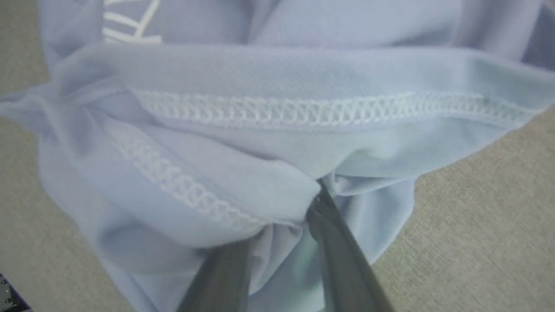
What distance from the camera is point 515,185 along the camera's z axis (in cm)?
11.9

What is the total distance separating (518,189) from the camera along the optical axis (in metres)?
0.118

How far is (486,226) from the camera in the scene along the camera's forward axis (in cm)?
11.4

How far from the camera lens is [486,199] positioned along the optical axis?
0.382ft

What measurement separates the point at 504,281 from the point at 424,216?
58 millimetres

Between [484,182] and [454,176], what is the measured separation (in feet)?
0.063

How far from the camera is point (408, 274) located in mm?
110

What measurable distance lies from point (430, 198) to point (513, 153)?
62 millimetres

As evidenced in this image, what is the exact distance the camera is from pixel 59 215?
11.4 cm

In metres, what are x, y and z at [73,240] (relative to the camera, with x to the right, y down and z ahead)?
(-0.115, 0.048, 0.115)

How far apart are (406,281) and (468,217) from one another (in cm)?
4.9

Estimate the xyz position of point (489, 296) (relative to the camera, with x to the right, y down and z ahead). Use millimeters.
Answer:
(114, 77, 109)

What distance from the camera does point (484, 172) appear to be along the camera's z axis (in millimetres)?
119

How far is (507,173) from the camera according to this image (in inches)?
4.70

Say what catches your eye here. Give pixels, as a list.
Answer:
- stitched hem (329,113)
